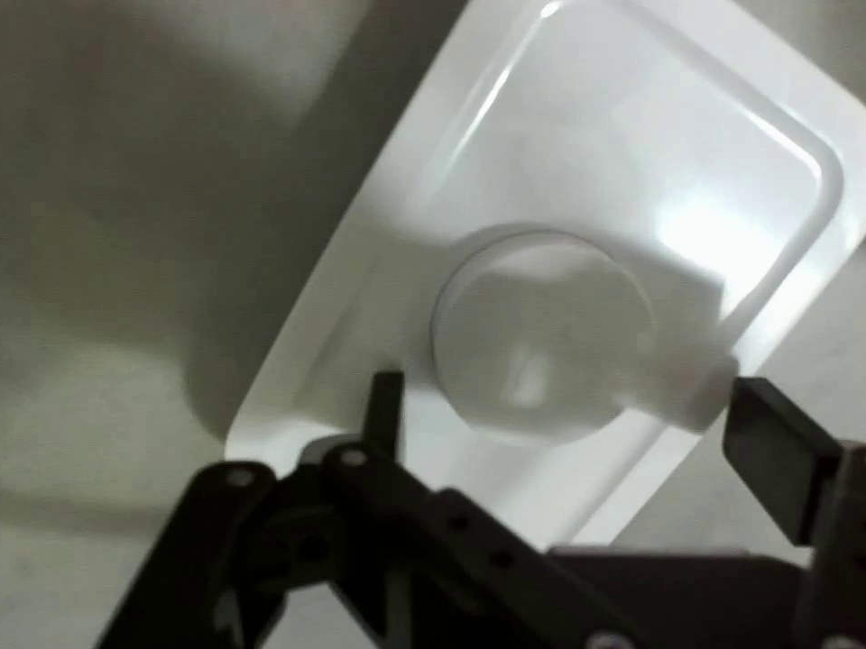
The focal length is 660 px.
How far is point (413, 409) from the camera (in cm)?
17.4
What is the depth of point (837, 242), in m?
0.162
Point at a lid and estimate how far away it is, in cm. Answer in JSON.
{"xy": [630, 171], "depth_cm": 15.0}
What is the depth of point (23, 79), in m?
0.155
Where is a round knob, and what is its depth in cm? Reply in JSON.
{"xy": [539, 342], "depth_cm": 15.1}
